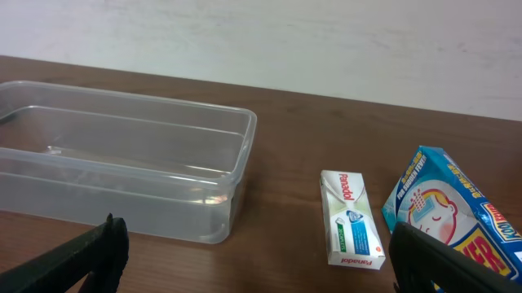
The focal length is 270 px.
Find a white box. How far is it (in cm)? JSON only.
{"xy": [354, 247], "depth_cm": 25.6}
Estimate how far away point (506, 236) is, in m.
0.183
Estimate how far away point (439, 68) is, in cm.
53.7
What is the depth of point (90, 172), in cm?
23.1
